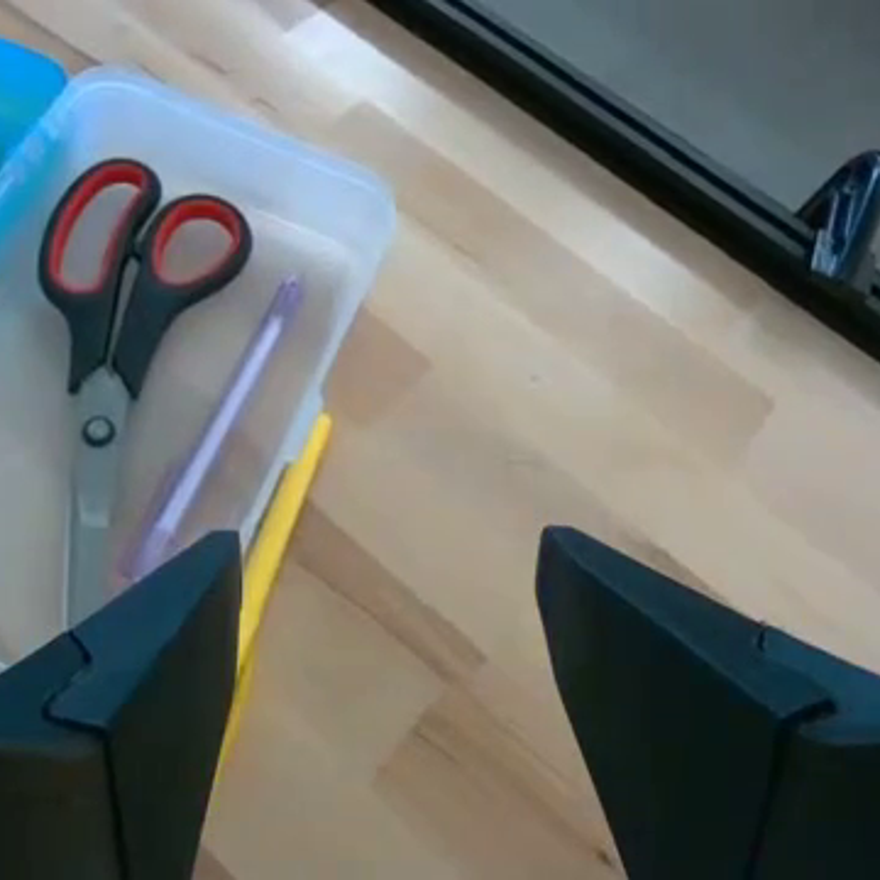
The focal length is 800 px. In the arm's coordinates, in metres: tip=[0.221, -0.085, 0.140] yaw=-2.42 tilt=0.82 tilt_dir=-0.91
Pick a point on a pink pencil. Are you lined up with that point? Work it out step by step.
Pink pencil: at (218, 441)
Spot straight below the gripper: (332, 720)
Gap right in the image ≈ -0.041 m
Gap up in the image ≈ 0.094 m
Image right, in the arm's axes = (cos(yaw), sin(yaw)) = (cos(-2.42), sin(-2.42)) = (-0.751, -0.661)
Image up, in the arm's axes = (-sin(yaw), cos(yaw)) = (0.661, -0.751)
Move = gap right × image right + gap up × image up = -0.041 × (-0.751, -0.661) + 0.094 × (0.661, -0.751) = (0.093, -0.043) m
New position = tip + move = (0.221, -0.085) + (0.093, -0.043) = (0.314, -0.128) m
Distance to move = √(0.093² + (-0.043)²) = 0.102 m
Lined up (within 0.02 m)? 0.102 ≥ 0.02, so no
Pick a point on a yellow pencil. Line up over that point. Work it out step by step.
Yellow pencil: at (282, 524)
Spot straight below the gripper: (332, 720)
Gap right in the image ≈ -0.018 m
Gap up in the image ≈ 0.063 m
Image right, in the arm's axes = (cos(yaw), sin(yaw)) = (cos(-2.42), sin(-2.42)) = (-0.751, -0.661)
Image up, in the arm's axes = (-sin(yaw), cos(yaw)) = (0.661, -0.751)
Move = gap right × image right + gap up × image up = -0.018 × (-0.751, -0.661) + 0.063 × (0.661, -0.751) = (0.055, -0.035) m
New position = tip + move = (0.221, -0.085) + (0.055, -0.035) = (0.276, -0.120) m
Distance to move = √(0.055² + (-0.035)²) = 0.065 m
Lined up before the move (within 0.02 m)? 0.065 ≥ 0.02, so no
